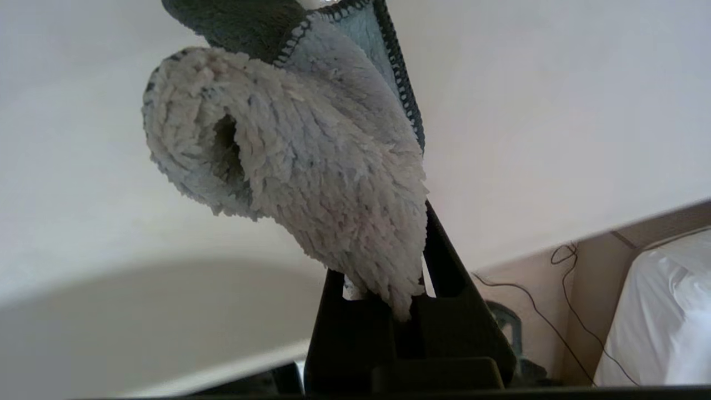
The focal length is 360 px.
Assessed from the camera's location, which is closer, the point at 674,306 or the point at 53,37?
the point at 53,37

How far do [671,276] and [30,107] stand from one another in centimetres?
139.5

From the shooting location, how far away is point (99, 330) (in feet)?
0.995

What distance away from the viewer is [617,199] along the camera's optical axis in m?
0.302

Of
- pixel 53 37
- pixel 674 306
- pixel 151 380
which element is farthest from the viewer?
pixel 674 306

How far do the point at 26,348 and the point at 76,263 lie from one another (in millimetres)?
86

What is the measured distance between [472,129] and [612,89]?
0.105 metres

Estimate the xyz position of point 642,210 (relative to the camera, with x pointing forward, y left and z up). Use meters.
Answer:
(0.313, -0.259, -0.009)

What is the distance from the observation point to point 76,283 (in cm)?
31.0

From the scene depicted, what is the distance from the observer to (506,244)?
12.01 inches

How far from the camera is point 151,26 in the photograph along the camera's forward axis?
211mm

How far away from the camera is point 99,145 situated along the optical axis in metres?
0.257

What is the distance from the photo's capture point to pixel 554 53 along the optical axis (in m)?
0.228

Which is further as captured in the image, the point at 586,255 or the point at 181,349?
the point at 586,255

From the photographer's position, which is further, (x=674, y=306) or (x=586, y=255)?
(x=586, y=255)

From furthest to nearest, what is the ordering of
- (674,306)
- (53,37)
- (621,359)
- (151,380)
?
1. (621,359)
2. (674,306)
3. (151,380)
4. (53,37)

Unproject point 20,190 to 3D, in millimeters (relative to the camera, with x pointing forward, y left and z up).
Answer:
(274, 259, 8)

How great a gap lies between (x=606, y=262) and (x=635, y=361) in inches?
13.62

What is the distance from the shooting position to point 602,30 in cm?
22.6

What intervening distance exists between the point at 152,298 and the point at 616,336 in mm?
1557

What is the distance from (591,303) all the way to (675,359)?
0.447m

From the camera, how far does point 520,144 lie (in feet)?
0.848

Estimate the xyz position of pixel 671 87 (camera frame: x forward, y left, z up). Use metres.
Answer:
(0.255, -0.233, 0.083)
